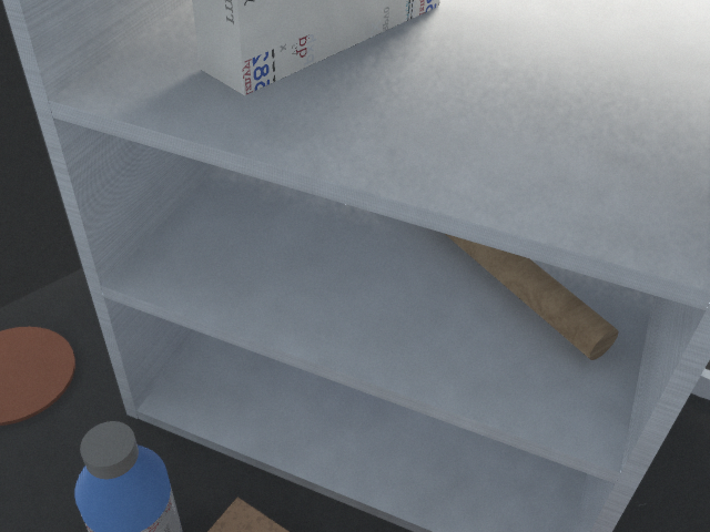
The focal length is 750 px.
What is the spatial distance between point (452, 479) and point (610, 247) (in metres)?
0.290

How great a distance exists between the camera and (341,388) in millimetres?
620

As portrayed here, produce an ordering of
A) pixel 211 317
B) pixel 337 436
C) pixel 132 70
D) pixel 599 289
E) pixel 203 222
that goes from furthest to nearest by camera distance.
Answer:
pixel 337 436
pixel 203 222
pixel 599 289
pixel 211 317
pixel 132 70

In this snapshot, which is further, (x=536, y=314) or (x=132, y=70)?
(x=536, y=314)

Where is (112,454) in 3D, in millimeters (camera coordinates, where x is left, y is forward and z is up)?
(136, 418, -106)

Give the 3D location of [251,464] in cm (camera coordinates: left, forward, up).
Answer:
(8.0, 57.7, -15.4)

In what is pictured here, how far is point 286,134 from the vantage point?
386 millimetres

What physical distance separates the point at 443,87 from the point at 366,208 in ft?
0.359

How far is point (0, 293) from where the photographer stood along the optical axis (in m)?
1.974

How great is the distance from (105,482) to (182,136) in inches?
7.94

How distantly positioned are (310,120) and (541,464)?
33.6cm

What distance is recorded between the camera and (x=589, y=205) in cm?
35.2

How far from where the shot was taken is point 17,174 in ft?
7.697

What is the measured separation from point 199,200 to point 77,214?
0.124 m

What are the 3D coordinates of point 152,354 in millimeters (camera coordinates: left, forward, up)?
(161, 594, -70)

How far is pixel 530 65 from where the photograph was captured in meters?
0.448

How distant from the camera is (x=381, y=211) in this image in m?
0.357

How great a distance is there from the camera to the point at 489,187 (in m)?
0.359

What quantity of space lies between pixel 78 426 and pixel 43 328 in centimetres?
11.4

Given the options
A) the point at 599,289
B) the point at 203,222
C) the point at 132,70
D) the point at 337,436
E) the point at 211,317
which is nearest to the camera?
the point at 132,70

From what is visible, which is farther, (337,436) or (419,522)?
(337,436)

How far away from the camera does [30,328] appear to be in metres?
0.665

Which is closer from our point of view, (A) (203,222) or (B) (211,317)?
(B) (211,317)
